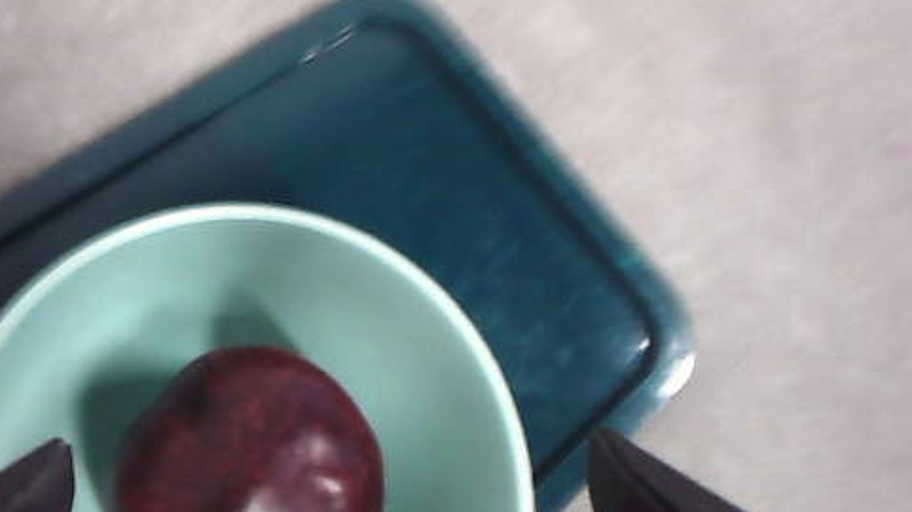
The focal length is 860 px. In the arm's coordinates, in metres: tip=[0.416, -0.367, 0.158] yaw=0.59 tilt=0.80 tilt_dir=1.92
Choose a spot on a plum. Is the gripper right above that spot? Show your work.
Plum: at (249, 490)
Going straight down, the gripper lands at: (273, 507)
Gap right in the image ≈ -0.006 m
Gap up in the image ≈ 0.003 m
Image right, in the arm's axes = (cos(yaw), sin(yaw)) = (cos(0.59), sin(0.59)) = (0.831, 0.556)
Image up, in the arm's axes = (-sin(yaw), cos(yaw)) = (-0.556, 0.831)
Move = gap right · image right + gap up · image up = -0.006 · (0.831, 0.556) + 0.003 · (-0.556, 0.831) = (-0.007, -0.001) m
Goal = tip + move = (0.416, -0.367) + (-0.007, -0.001) = (0.409, -0.368) m
Length of the move = √((-0.007)² + (-0.001)²) = 0.007 m
Lined up (within 0.02 m)? 0.007 < 0.02, so yes
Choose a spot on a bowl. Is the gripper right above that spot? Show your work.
Bowl: at (442, 363)
Going straight down, the gripper lands at: (273, 507)
Gap right in the image ≈ 0.041 m
Gap up in the image ≈ 0.035 m
Image right, in the arm's axes = (cos(yaw), sin(yaw)) = (cos(0.59), sin(0.59)) = (0.831, 0.556)
Image up, in the arm's axes = (-sin(yaw), cos(yaw)) = (-0.556, 0.831)
Move = gap right · image right + gap up · image up = 0.041 · (0.831, 0.556) + 0.035 · (-0.556, 0.831) = (0.015, 0.052) m
Goal = tip + move = (0.416, -0.367) + (0.015, 0.052) = (0.431, -0.315) m
Length of the move = √(0.015² + 0.052²) = 0.054 m
Lined up (within 0.02 m)? 0.054 ≥ 0.02, so no
